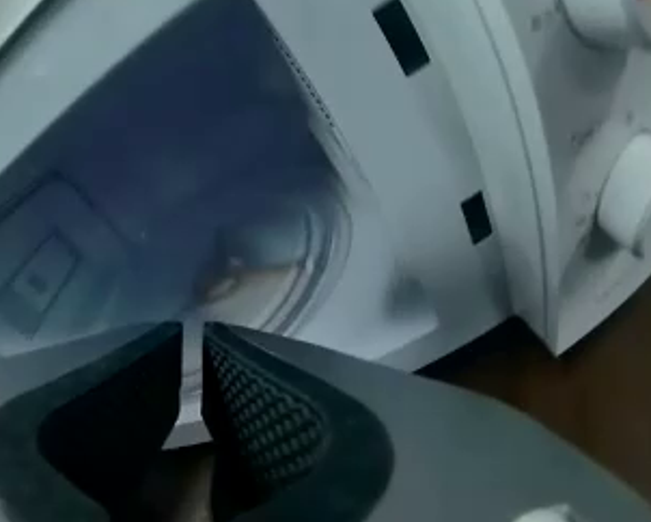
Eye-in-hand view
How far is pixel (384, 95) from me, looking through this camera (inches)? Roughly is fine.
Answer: Roughly 4 inches.
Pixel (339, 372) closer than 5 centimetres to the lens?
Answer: No.
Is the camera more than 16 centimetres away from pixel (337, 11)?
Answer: No.
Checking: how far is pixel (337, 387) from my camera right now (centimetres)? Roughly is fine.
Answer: Roughly 8 centimetres.
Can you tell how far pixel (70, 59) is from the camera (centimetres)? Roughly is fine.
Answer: Roughly 6 centimetres.
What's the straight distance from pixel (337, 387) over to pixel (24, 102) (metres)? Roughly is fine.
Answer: Roughly 0.12 metres.
